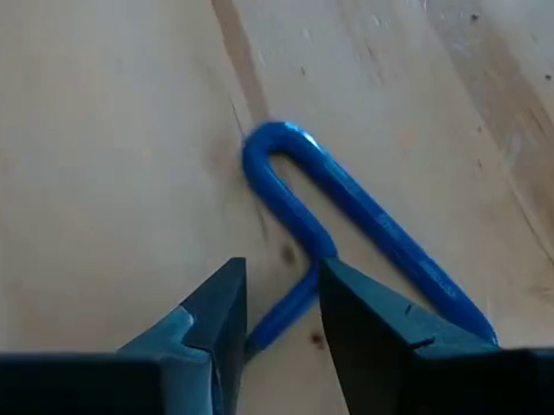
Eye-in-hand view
Is the gripper's aim off the blue-handled hex key near (382, 235) by no more than 2 cm?
A: No
B: Yes

A

How far must you still advance to be level with the blue-handled hex key near (382, 235)?

1.3 cm

